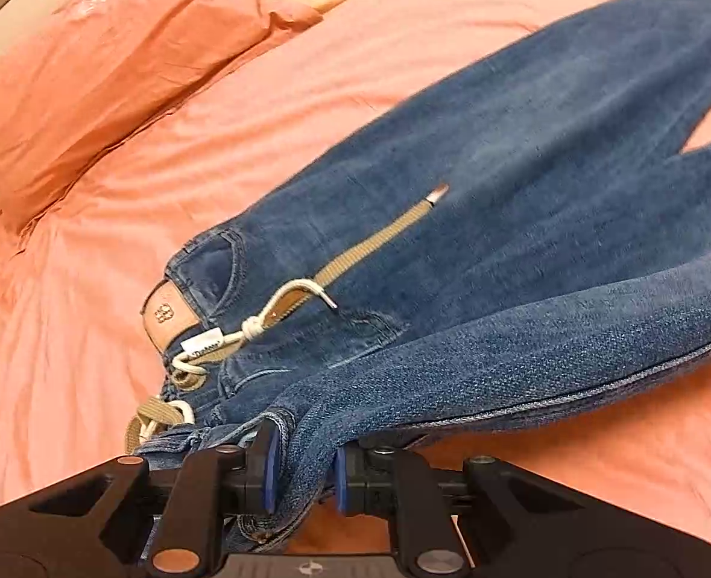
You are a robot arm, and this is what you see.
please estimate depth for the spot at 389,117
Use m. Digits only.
0.417
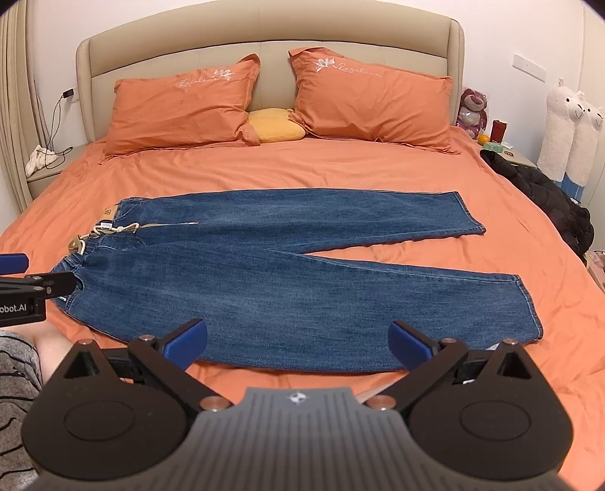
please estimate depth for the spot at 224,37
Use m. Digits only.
0.916
